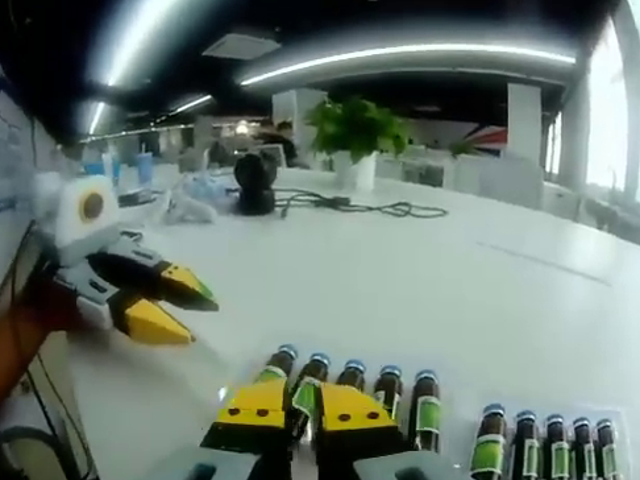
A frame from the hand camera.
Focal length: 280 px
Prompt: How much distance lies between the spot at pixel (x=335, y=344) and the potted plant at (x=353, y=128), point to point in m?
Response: 0.73 m

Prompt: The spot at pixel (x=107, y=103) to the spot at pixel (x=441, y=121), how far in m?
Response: 6.76 m

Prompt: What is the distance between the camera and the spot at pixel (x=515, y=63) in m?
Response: 2.91 m

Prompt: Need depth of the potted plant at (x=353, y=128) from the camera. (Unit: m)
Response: 0.80 m

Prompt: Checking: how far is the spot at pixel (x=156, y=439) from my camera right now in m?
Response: 0.11 m

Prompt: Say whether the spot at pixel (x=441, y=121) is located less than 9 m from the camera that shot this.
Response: yes

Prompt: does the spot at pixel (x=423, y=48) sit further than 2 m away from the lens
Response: yes

